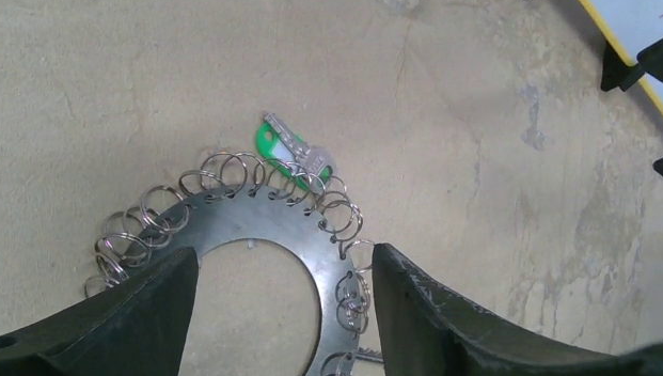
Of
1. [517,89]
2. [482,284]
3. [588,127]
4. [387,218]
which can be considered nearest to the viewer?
[387,218]

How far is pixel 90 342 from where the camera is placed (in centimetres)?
7.2

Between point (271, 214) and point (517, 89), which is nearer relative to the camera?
point (271, 214)

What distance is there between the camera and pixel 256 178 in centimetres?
23.3

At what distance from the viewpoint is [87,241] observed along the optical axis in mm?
186

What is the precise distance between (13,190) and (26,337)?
0.126m

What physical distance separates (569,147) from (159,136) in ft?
1.190

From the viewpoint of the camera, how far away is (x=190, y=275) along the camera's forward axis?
0.135m

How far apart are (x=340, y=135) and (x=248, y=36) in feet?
0.246

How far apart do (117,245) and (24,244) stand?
35mm

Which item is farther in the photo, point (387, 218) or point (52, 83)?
point (387, 218)

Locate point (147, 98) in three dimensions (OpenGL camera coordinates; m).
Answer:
(-0.084, 0.041, -0.204)

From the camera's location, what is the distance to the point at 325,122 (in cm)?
26.2

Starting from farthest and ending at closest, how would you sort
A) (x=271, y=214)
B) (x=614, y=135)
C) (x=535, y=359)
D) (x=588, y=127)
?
1. (x=614, y=135)
2. (x=588, y=127)
3. (x=271, y=214)
4. (x=535, y=359)

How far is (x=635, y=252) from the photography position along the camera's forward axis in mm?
483

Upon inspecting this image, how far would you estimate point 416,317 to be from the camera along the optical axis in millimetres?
93

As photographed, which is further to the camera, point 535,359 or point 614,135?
point 614,135

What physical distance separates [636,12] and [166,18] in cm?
41.0

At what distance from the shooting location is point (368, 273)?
0.898ft

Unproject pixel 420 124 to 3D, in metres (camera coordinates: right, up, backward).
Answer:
(0.058, 0.042, -0.308)

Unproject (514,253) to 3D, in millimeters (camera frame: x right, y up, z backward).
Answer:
(139, -50, -360)

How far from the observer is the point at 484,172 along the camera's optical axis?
0.345 meters

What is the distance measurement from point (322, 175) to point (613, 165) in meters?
0.355
